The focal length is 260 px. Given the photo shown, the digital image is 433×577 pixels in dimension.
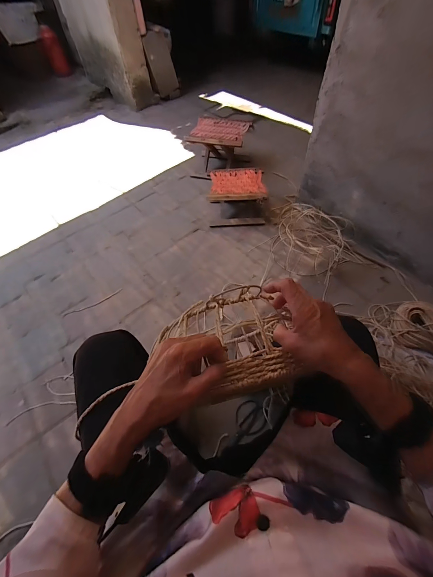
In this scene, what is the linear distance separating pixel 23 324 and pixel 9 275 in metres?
0.280

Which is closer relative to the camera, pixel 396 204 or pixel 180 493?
pixel 180 493

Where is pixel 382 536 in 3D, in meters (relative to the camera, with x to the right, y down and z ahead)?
(0.149, 0.223, 0.234)

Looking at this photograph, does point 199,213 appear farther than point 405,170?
Yes

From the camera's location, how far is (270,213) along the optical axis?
4.810 feet

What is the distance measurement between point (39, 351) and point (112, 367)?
742 millimetres

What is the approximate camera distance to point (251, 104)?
2316 mm

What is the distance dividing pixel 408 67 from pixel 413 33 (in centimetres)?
7.6

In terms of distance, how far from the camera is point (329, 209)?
50.95 inches

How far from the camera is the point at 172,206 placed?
1.544 m

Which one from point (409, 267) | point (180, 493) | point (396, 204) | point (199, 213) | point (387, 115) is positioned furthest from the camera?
point (199, 213)

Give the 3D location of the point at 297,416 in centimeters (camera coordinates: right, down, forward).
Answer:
(13.4, 21.2, 43.4)

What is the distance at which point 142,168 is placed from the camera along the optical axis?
1813 mm

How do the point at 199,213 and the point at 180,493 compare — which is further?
the point at 199,213

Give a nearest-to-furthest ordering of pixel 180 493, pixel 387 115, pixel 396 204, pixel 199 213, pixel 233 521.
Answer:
pixel 233 521, pixel 180 493, pixel 387 115, pixel 396 204, pixel 199 213

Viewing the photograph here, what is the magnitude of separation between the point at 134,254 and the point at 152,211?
0.425 m

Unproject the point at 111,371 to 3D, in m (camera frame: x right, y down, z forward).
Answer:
(-0.183, 0.144, 0.457)

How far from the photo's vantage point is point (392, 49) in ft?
2.593

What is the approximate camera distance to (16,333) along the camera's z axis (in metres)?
1.074

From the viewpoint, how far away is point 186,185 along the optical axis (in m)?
1.640

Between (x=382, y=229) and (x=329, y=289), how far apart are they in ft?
1.132

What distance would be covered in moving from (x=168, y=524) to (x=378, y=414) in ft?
0.909

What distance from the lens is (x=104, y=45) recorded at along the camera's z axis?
6.724 feet
